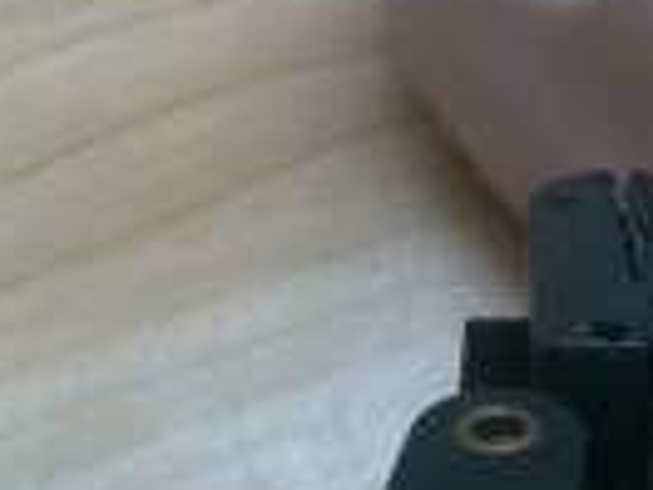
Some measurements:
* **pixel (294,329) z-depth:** 5.3 inches.
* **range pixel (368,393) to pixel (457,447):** 2.2 inches.
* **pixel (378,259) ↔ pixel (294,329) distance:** 0.6 inches.
